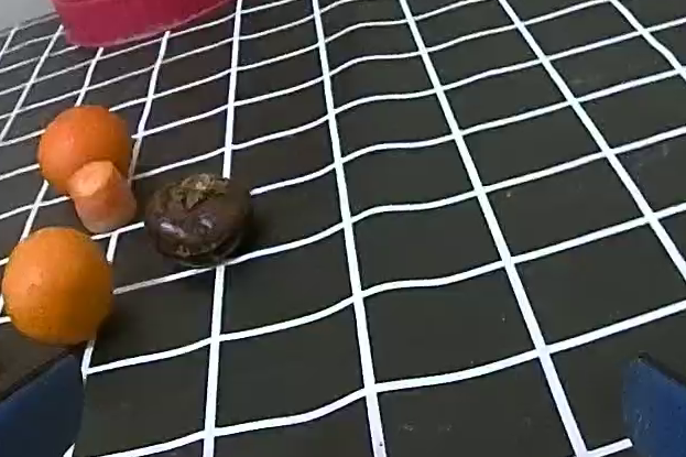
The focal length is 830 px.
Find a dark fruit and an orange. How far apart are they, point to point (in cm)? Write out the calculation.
Dark fruit: pixel (200, 215), depth ≈ 27.9 cm
Orange: pixel (60, 274), depth ≈ 25.0 cm
Difference in the image plane ≈ 4.5 cm
Depth difference = 27.9 - 25.0 = 2.9 cm
Straight-line distance = sqrt(difference in the image plane^2 + depth difference^2) = sqrt(4.5^2 + 2.9^2) = 5.4 cm
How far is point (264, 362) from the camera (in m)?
0.24
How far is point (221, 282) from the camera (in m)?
0.28
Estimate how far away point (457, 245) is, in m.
0.26
